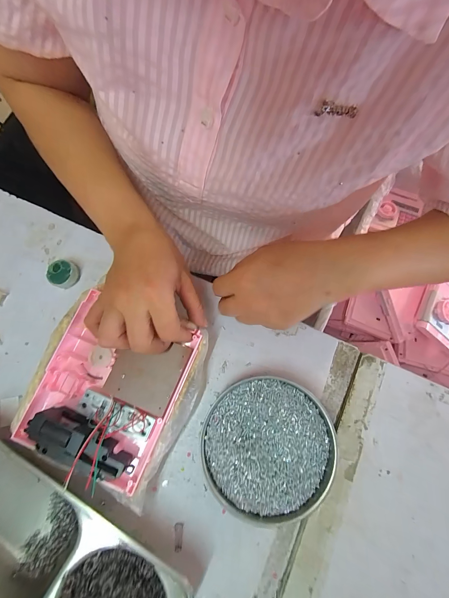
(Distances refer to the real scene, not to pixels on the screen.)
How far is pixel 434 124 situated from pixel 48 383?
386mm

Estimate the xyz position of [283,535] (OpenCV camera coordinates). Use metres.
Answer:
(0.060, 0.242, 0.268)

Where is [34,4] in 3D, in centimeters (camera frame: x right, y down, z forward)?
(-13.7, -21.3, 18.9)

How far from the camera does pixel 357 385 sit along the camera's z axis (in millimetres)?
295

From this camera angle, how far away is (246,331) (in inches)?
12.38

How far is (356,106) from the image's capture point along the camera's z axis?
0.17 m

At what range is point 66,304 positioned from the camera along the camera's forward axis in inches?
12.80

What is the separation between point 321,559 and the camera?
0.26 m

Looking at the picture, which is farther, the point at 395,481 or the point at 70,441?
the point at 395,481

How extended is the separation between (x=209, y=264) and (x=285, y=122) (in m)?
0.22

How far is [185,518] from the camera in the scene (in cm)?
27.3

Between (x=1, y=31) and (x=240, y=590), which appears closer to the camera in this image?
(x=1, y=31)

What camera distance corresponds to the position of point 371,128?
0.585 feet

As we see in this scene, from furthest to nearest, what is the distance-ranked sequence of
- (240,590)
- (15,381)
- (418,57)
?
(15,381)
(240,590)
(418,57)

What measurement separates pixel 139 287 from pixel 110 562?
249 mm

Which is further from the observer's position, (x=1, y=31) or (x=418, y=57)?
(x=1, y=31)

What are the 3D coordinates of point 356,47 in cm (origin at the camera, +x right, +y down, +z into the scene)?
(7.2, -13.8, 14.4)

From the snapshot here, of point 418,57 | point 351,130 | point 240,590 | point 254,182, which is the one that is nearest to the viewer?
point 418,57

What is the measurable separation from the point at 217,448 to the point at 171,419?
5.9 centimetres

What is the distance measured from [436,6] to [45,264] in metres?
0.40

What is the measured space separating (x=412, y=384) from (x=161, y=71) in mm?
379

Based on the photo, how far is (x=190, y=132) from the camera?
20.9cm

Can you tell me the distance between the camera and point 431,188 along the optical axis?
259mm
